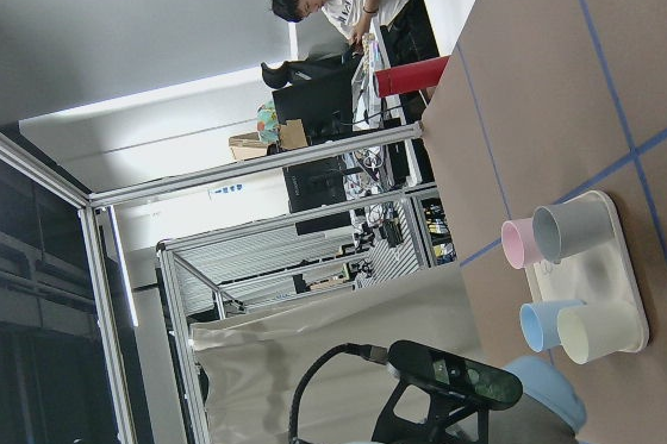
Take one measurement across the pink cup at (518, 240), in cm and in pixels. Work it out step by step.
Actual size ≈ 7.0 cm
Opposite edges: (513, 220), (526, 265)
Apparent size = √((526 - 513)² + (265 - 220)²) = 47 px
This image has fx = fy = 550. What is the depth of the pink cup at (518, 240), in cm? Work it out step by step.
Distance from the camera = focal length · actual size / apparent size = 550 · 7.0 / 47 = 81.9 cm
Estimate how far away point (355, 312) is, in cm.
196.8
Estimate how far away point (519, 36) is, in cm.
85.1
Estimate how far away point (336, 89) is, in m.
2.232
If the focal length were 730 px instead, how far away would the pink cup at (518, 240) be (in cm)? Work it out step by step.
Distance from the camera = focal length · actual size / apparent size = 730 · 7.0 / 47 = 108.7 cm
